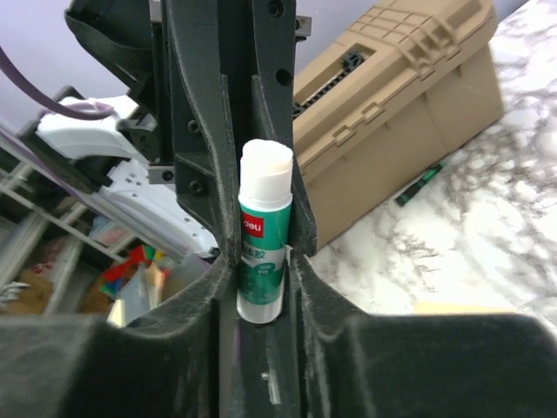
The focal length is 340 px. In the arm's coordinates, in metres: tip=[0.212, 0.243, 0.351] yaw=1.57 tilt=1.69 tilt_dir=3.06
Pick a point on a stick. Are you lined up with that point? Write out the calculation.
Stick: pixel (263, 245)
Spot straight below the gripper: (267, 256)
Gap right in the image ≈ 0.014 m
Gap up in the image ≈ -0.015 m, after correcting for the viewing angle (in raw pixels, the point is above the landing spot)
Image right, in the arm's axes = (cos(yaw), sin(yaw)) = (cos(1.57), sin(1.57)) = (0.001, 1.000)
Image up, in the arm's axes = (-sin(yaw), cos(yaw)) = (-1.000, 0.001)
Move = gap right · image right + gap up · image up = 0.014 · (0.001, 1.000) + (-0.015) · (-1.000, 0.001) = (0.015, 0.014) m
Target = tip + move = (0.212, 0.243) + (0.015, 0.014) = (0.227, 0.257) m
Distance to move = √(0.015² + 0.014²) = 0.021 m
Lined up (within 0.02 m)? 0.021 ≥ 0.02, so no
